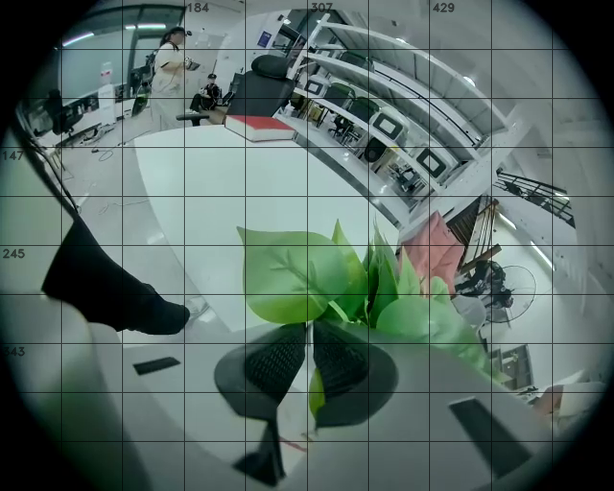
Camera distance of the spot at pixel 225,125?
Close to 414 mm.
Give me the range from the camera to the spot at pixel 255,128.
396 mm or so.
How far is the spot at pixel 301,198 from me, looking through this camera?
Its depth is about 370 mm.
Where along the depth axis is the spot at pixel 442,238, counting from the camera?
Maybe 1320 mm.
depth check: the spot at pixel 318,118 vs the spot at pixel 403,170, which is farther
The farther one is the spot at pixel 403,170.
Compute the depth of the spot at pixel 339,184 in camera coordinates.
I'd estimate 521 mm.
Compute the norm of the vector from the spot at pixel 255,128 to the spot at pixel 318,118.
5269 mm or so.
